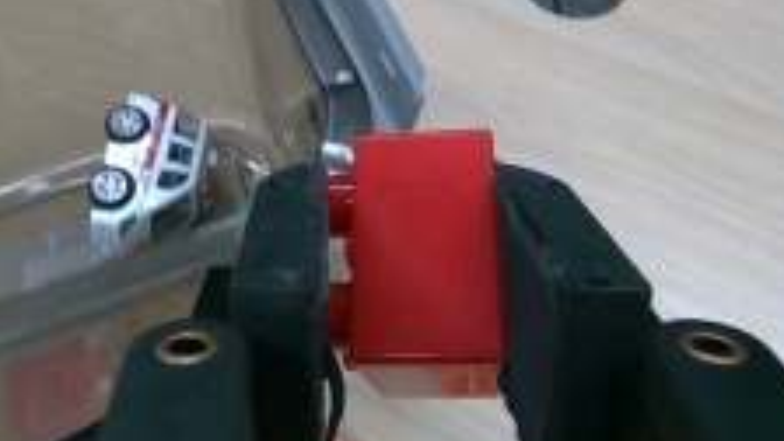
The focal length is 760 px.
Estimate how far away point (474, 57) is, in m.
0.356
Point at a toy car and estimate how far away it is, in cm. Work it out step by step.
Location: (148, 176)
Edge pixels: (97, 173), (205, 183)
Size in the image = sqrt((205 - 97)**2 + (183 - 173)**2) = 108 px
Actual size ~ 4.0 cm
Distance = focal length * actual size / size in the image = 760 * 4.0 / 108 = 28.1 cm
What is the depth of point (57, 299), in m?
0.160
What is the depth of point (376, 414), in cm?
26.9
